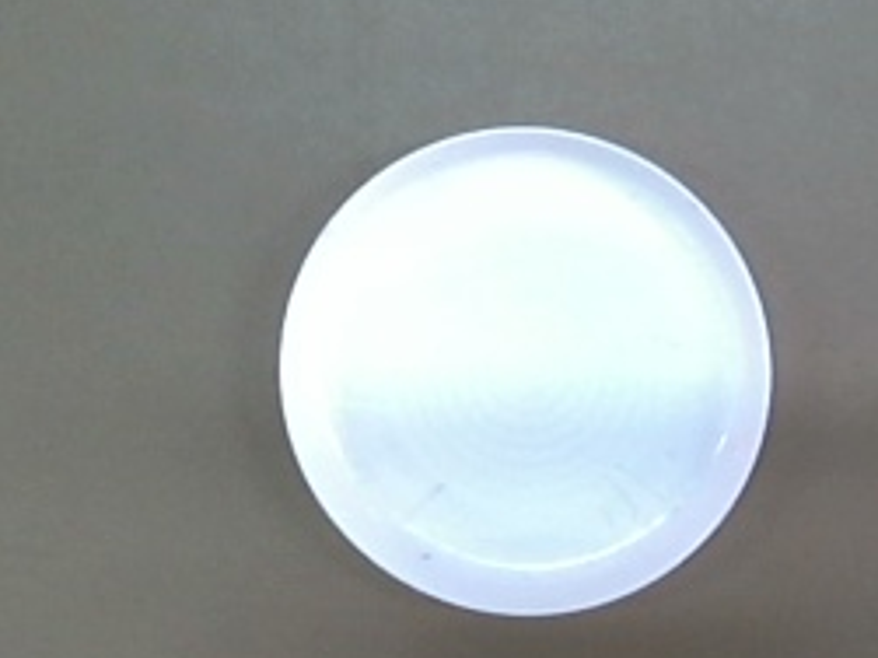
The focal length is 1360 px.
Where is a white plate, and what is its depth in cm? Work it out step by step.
Position in the image: (526, 351)
Opposite edges: (281, 372), (767, 372)
Span in pixels = 767 - 281 = 486 px
Real span ≈ 18.1 cm
Depth = focal length × real span / span in pixels = 1360 × 18.1 / 486 = 50.7 cm
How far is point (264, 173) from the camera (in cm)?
50.7
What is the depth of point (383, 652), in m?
0.545
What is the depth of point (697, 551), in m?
0.537
